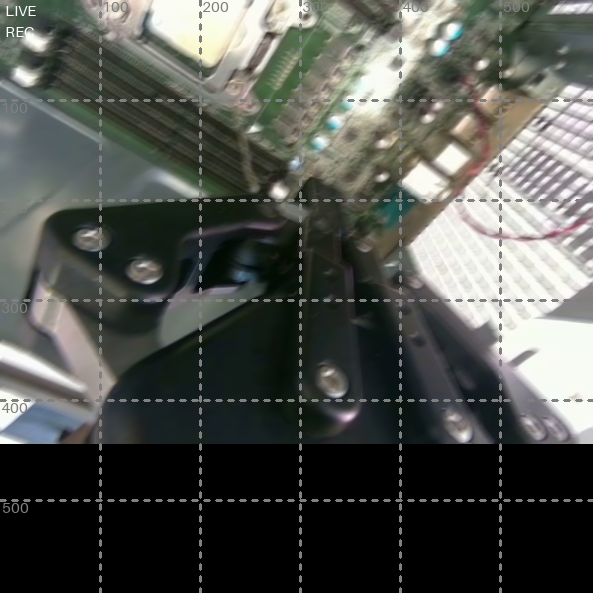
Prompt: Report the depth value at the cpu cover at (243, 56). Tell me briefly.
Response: That's 19.4 cm.

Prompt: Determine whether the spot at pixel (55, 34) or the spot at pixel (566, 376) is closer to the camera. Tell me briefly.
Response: The spot at pixel (55, 34), by the look of it.

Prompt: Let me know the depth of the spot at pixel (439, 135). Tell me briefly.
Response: Estimated at 20.8 cm.

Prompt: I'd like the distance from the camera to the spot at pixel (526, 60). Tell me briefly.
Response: That's 19.6 cm.

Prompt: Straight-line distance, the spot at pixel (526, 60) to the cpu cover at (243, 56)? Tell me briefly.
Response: Close to 15.3 cm.

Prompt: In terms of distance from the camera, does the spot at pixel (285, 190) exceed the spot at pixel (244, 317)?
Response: yes

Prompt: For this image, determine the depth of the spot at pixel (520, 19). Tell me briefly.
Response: I'd say 19.0 cm.

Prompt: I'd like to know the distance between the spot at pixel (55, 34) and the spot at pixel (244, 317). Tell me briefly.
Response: Roughly 19.2 cm.

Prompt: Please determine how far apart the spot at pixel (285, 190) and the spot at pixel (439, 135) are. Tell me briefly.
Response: Best guess: 9.4 cm.

